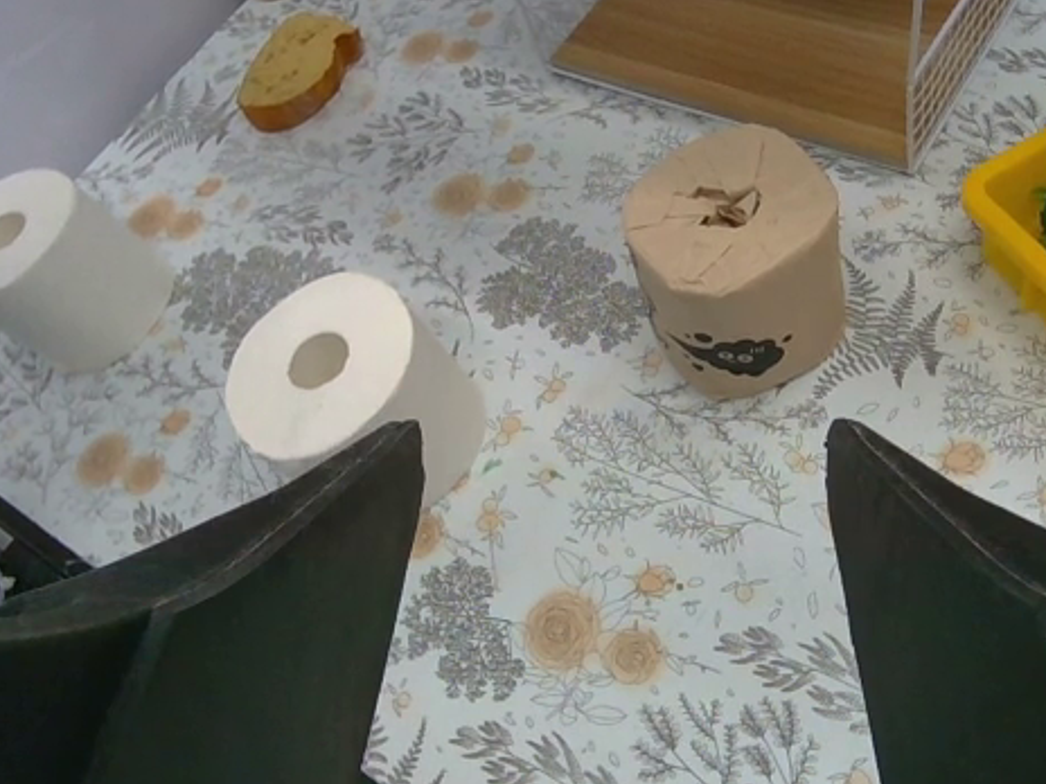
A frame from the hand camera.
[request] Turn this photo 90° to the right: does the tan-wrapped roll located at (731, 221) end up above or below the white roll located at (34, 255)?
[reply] below
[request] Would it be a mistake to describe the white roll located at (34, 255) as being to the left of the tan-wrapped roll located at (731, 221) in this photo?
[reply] no
